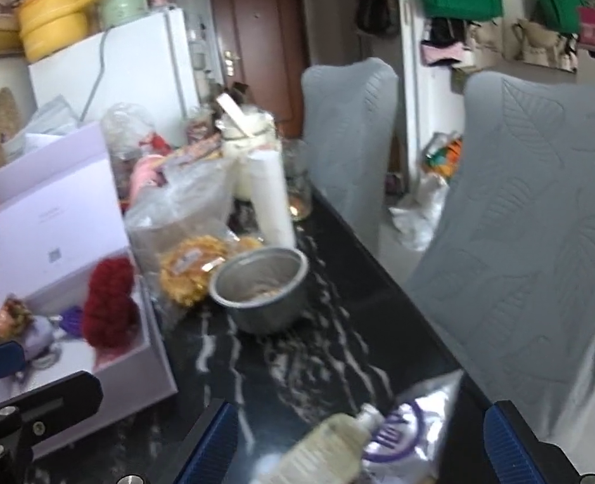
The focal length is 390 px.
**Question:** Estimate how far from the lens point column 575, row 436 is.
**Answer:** 382 millimeters.

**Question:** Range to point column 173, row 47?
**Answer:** 1035 millimeters.

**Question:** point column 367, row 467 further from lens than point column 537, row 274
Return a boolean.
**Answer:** False

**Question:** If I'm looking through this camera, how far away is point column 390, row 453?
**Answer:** 203 millimeters.

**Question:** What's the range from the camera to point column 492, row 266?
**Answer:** 525 millimeters.

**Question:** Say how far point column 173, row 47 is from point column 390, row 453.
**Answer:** 1181 millimeters.

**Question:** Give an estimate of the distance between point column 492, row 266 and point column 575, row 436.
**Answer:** 281 millimeters.

